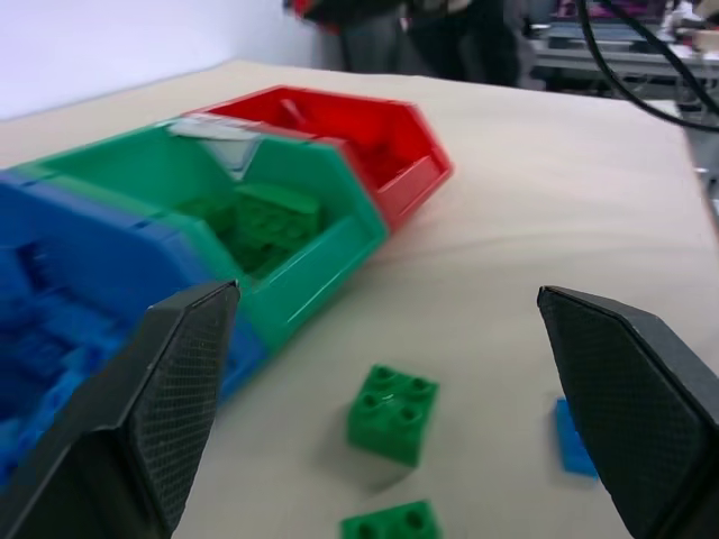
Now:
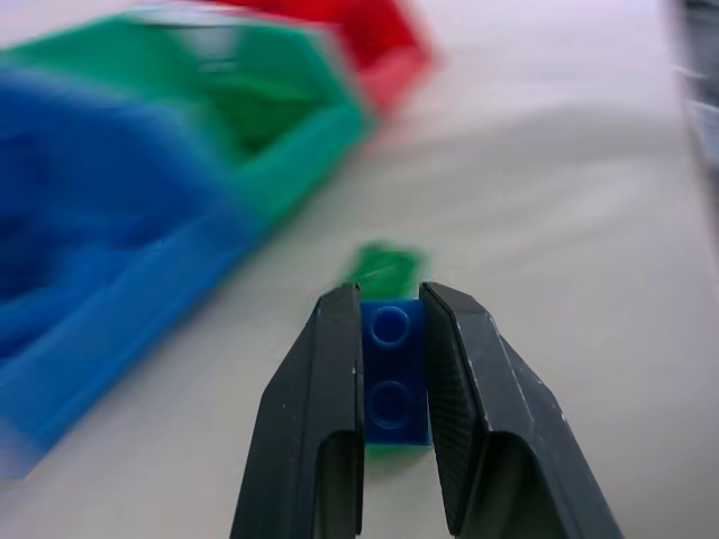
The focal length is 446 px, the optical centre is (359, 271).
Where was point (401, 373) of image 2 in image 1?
moved
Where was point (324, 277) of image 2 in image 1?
[330, 397]
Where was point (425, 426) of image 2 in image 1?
on the gripper
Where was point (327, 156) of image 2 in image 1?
[342, 267]
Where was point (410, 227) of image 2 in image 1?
[425, 343]
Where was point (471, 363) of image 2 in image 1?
on the gripper
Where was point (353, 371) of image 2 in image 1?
on the gripper
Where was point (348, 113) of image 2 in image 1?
[366, 224]
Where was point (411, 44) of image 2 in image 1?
[432, 157]
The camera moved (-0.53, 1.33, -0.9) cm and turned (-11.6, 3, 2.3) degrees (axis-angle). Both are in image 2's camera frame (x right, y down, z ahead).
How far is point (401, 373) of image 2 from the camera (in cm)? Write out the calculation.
Match in image 1: it moved, so can't triangulate
Depth by eye: about 8.6 cm
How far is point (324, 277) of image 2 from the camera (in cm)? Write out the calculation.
Match in image 1: (330, 397)
Lens distortion: small
Corrected for the turn = (330, 397) rotated by (11.6, -3, -2.3) degrees = (311, 305)
Parallax in y = 305 - 277 = 28 px
Pixels from centre = 305 - 271 = 34 px
Depth = (focal length * move down - pixels from centre * move ahead) / parallax = (446 * 1.33 - 34 * (-0.9)) / 28 = (593.18 - (-30.6)) / 28 = 623.78 / 28 = 22.3 cm
